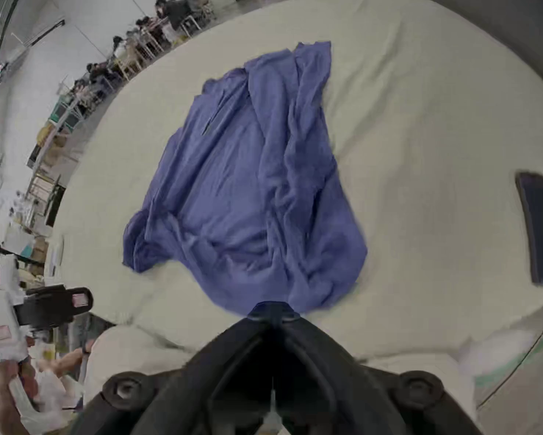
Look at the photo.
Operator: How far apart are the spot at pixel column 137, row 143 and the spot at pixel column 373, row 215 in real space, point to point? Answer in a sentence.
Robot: The actual distance between the spot at pixel column 137, row 143 and the spot at pixel column 373, row 215 is close to 613 millimeters.
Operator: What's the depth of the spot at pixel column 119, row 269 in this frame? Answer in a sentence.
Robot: The distance from the camera to the spot at pixel column 119, row 269 comes out to 336 millimeters.
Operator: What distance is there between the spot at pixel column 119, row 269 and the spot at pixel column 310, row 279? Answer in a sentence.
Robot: Between the spot at pixel column 119, row 269 and the spot at pixel column 310, row 279, the distance is 367 millimeters.
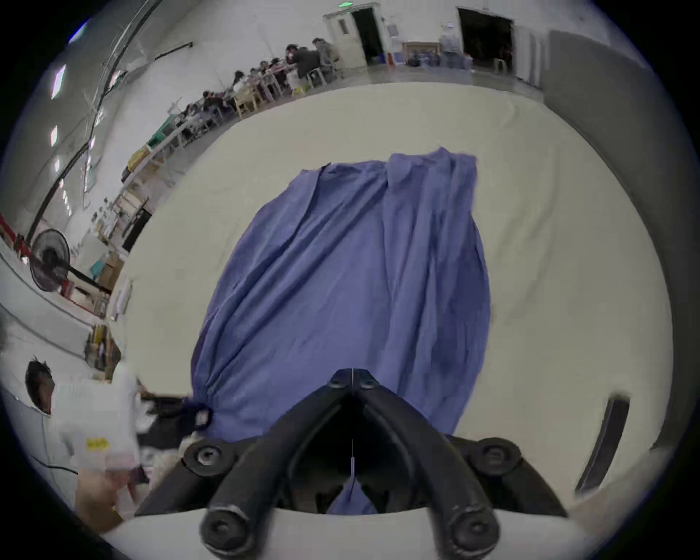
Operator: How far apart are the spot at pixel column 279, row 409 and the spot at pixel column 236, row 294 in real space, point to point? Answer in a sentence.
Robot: The actual distance between the spot at pixel column 279, row 409 and the spot at pixel column 236, row 294 is close to 176 millimeters.
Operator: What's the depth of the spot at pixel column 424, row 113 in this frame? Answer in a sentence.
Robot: The distance from the camera to the spot at pixel column 424, row 113 comes out to 465 millimeters.
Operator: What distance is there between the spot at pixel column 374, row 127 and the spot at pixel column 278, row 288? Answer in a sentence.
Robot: Between the spot at pixel column 374, row 127 and the spot at pixel column 278, row 288, the distance is 492 millimeters.
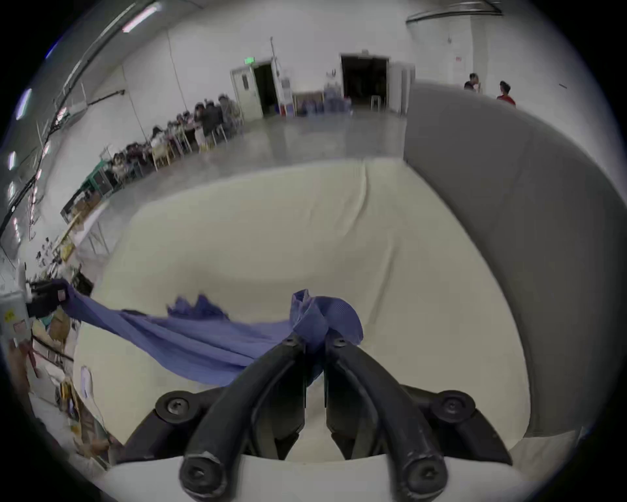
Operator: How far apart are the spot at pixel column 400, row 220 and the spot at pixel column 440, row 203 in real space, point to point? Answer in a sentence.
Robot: The actual distance between the spot at pixel column 400, row 220 and the spot at pixel column 440, row 203 is close to 252 millimeters.
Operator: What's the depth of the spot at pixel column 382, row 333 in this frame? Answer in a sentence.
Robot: The distance from the camera to the spot at pixel column 382, row 333 comes out to 385 millimeters.
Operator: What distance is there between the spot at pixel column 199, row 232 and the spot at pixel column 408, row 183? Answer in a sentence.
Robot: Between the spot at pixel column 199, row 232 and the spot at pixel column 408, row 183, the distance is 977 millimeters.
